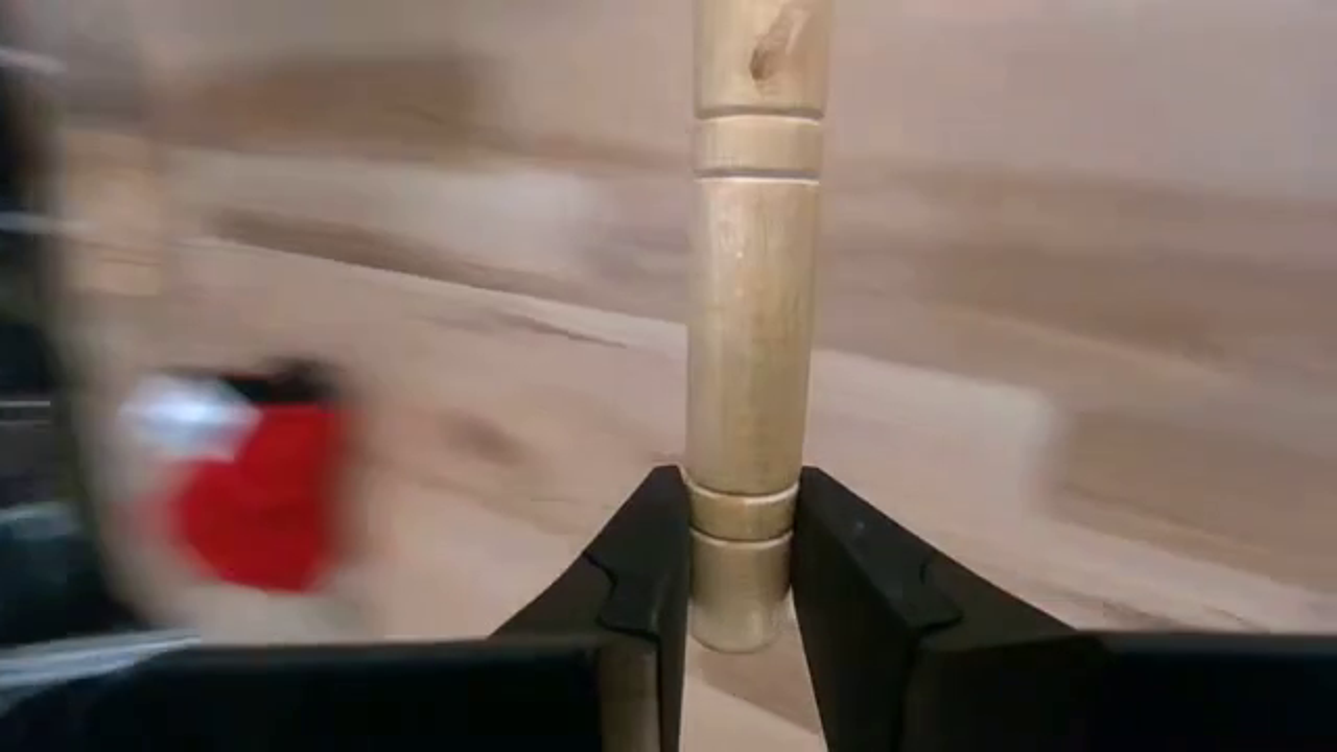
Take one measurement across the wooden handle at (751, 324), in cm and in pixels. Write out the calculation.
Actual size ≈ 1.5 cm
Edge pixels: (691, 323), (812, 326)
Size in pixels = sqrt((812 - 691)^2 + (326 - 323)^2) = 121 px
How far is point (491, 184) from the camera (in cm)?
25.5
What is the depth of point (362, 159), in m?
0.29
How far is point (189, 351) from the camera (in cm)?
41.5
